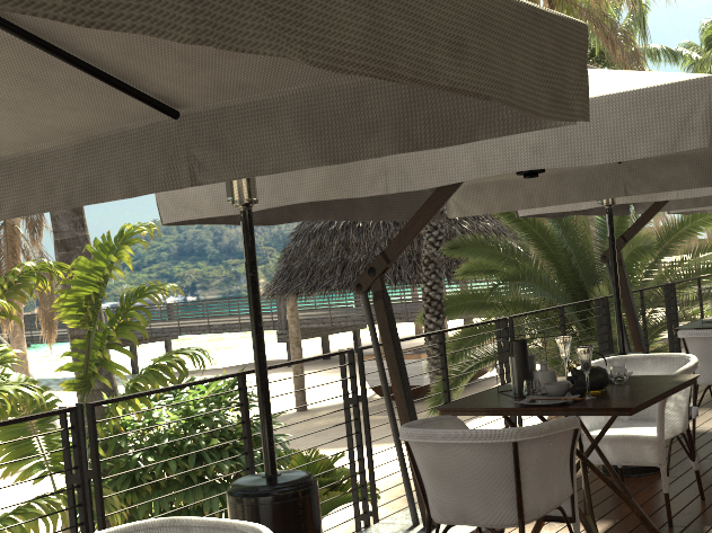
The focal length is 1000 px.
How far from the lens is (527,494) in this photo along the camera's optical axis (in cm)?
363

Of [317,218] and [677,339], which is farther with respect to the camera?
[677,339]

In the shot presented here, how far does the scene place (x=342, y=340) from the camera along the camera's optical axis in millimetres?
55623

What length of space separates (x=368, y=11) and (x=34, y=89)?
5.19 feet

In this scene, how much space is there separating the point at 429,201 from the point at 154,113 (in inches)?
88.5

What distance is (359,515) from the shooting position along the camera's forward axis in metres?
5.14

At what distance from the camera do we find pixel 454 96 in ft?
7.55

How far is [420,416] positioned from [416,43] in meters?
21.2

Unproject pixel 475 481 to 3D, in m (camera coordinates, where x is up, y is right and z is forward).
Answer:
(-0.79, 0.44, 3.62)

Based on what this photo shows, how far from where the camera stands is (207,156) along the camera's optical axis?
275 cm

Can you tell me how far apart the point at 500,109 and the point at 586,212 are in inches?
240

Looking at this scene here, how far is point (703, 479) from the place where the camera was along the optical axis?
5666 mm

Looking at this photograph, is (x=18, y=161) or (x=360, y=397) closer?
(x=18, y=161)

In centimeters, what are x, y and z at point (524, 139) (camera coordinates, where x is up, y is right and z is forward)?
(42, 55, 327)

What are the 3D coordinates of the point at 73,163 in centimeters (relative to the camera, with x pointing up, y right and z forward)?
(31, -84, 307)

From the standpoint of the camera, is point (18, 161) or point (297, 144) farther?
point (18, 161)

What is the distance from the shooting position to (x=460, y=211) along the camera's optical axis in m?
6.15

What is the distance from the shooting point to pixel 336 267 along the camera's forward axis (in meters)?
23.5

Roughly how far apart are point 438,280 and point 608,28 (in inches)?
210

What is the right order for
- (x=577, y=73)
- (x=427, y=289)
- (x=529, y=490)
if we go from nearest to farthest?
(x=577, y=73) → (x=529, y=490) → (x=427, y=289)

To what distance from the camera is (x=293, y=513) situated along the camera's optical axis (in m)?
3.27

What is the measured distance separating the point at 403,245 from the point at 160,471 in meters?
6.12

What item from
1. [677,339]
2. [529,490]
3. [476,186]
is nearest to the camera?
[529,490]
